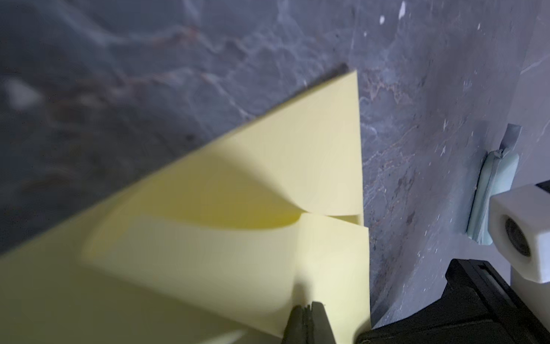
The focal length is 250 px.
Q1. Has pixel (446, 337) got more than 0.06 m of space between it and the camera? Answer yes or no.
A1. yes

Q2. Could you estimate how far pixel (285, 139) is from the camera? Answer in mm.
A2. around 68 mm

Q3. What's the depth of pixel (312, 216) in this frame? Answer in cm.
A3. around 8.4 cm

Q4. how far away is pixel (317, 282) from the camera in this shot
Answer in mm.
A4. around 97 mm

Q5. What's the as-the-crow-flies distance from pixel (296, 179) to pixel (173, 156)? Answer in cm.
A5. around 3.5 cm

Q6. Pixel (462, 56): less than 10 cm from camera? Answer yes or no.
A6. no

